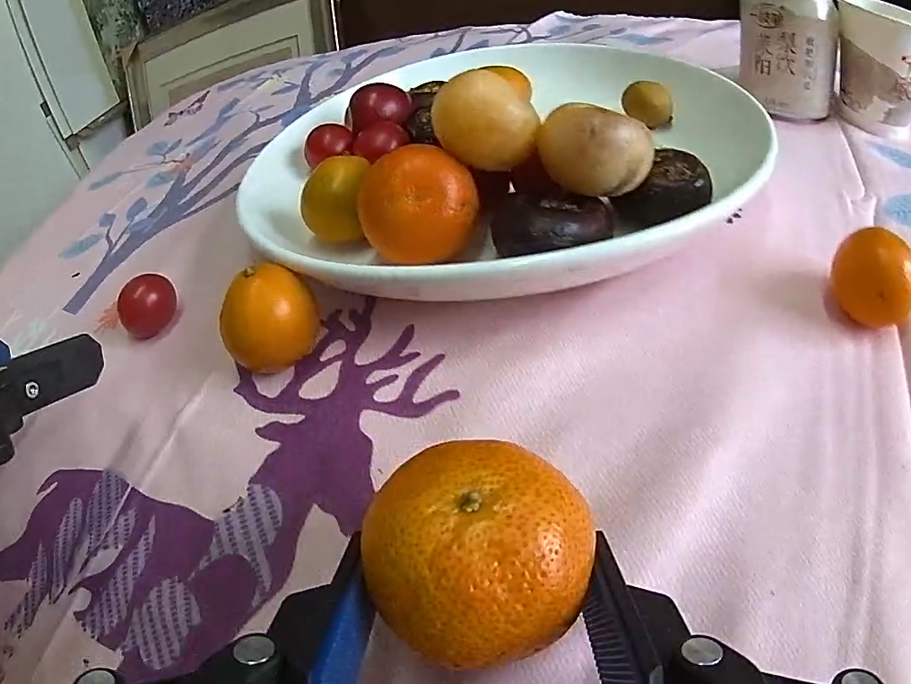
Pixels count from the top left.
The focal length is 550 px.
A list of the two items meant to run from left to right was accidentally written right to left. Which item heads that mistaken list, the paper cup or the big orange at (479,541)? Answer: the paper cup
Suppose the big orange at (479,541) and the paper cup were shifted, keeping their distances from the camera, so it looked straight through both. Which would be at the back, the big orange at (479,541) or the paper cup? Answer: the paper cup
If the camera were centred on the big orange at (479,541) and should pan to centre the paper cup, which pan direction would be an error, left or right? Answer: left
If the image is covered over from the top downward, is the big orange at (479,541) hidden before the paper cup? Answer: no
